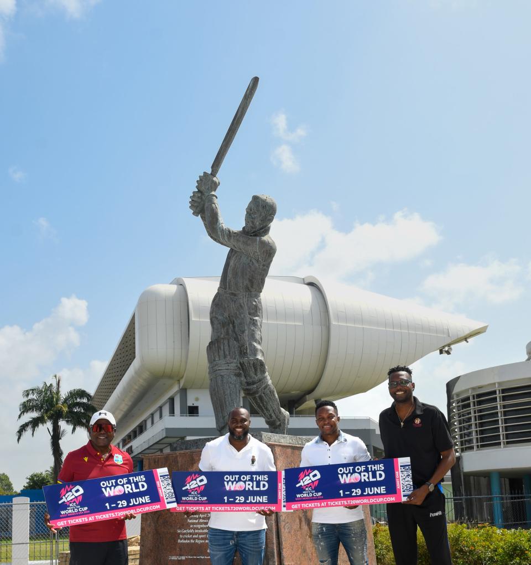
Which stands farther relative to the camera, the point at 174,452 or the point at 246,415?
the point at 174,452

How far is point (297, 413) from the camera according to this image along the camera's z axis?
186ft

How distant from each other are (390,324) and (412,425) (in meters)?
46.3

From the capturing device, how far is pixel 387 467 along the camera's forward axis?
16.1 ft

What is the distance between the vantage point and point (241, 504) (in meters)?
4.81

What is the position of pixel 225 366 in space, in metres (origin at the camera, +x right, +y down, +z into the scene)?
(-0.47, 0.98, 7.67)

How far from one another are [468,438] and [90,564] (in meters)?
30.6

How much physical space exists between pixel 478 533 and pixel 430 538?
26.5 ft

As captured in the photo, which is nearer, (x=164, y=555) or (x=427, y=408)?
(x=427, y=408)

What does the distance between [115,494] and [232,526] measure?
3.05ft

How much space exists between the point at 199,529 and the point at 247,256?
308 cm

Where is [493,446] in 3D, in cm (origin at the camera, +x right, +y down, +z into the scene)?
(1093, 789, 3138)

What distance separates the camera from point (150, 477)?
5.14 m

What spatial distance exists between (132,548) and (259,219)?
9660 mm

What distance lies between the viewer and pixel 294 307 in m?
47.7

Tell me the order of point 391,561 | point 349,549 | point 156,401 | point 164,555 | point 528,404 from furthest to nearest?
point 156,401
point 528,404
point 391,561
point 164,555
point 349,549

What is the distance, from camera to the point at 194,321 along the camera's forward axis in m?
44.5

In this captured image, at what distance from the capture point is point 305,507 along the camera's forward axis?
4.97 metres

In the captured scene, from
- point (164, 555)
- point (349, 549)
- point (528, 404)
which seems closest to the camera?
point (349, 549)

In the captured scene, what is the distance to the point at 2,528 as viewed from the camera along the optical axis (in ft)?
62.5

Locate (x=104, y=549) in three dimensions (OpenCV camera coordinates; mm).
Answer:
(-1173, 1939, 4750)

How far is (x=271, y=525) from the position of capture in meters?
6.51

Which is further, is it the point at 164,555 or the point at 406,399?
the point at 164,555
